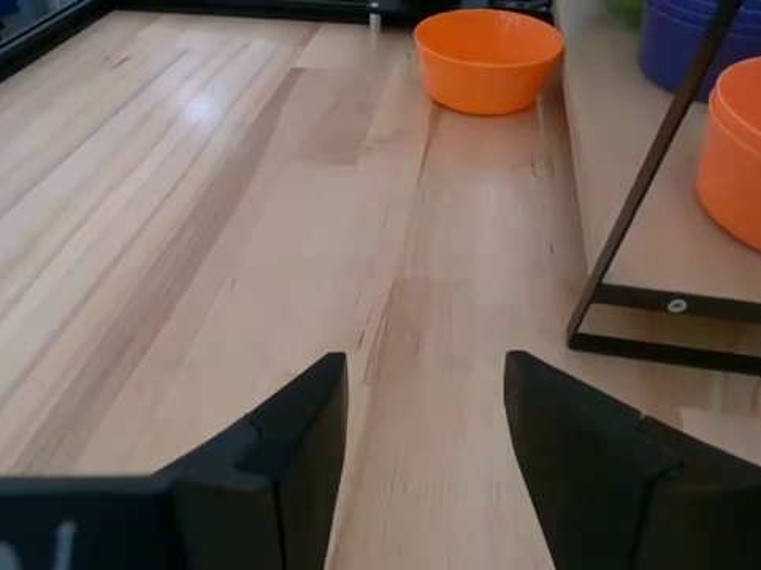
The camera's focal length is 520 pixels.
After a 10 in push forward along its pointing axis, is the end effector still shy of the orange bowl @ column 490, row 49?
yes
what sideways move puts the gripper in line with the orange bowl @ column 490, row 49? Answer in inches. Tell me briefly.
Roughly 3.3 in to the right.
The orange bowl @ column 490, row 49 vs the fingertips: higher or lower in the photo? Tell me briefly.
In the photo, the orange bowl @ column 490, row 49 appears higher than the fingertips.
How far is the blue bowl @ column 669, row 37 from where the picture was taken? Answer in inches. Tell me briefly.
The depth is 12.8 in.
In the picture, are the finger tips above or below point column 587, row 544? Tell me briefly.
The finger tips appear above point column 587, row 544 in the picture.
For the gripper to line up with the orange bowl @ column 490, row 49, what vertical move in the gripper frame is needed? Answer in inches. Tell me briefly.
Roughly 4.0 in up.
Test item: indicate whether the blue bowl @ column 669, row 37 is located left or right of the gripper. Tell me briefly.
Confirmed: right.
